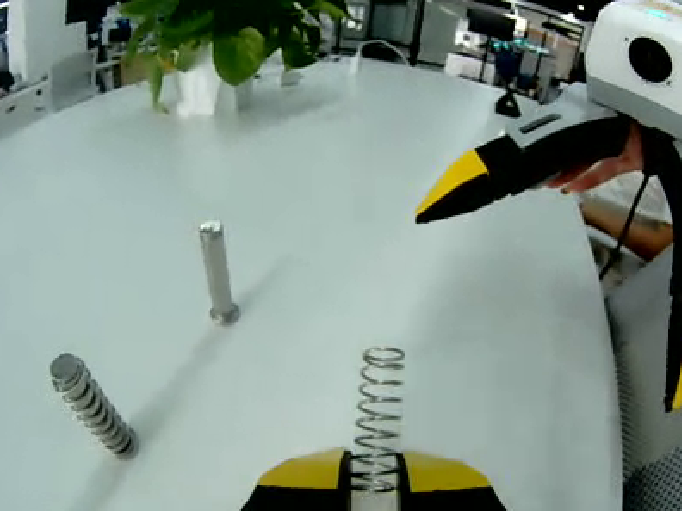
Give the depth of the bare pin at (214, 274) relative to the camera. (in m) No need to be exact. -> 0.18m
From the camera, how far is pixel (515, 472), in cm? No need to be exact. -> 13cm
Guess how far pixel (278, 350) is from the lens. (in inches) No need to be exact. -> 7in
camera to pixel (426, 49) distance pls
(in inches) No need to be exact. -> 192in
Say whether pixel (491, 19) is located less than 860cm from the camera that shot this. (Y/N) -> Y
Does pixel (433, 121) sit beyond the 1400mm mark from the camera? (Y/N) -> N
